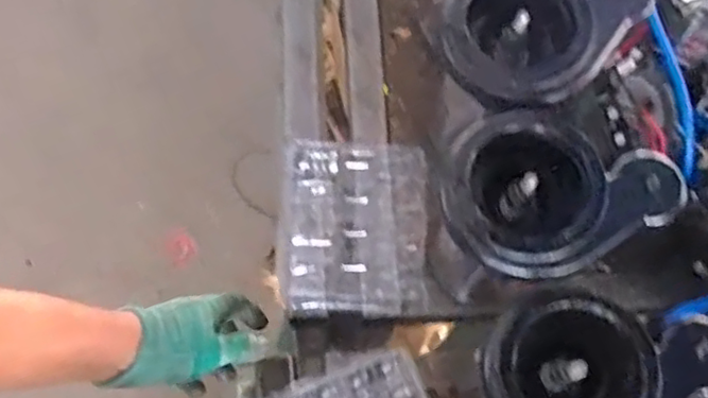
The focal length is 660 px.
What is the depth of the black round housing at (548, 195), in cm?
48.8
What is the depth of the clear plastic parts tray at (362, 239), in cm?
63.8
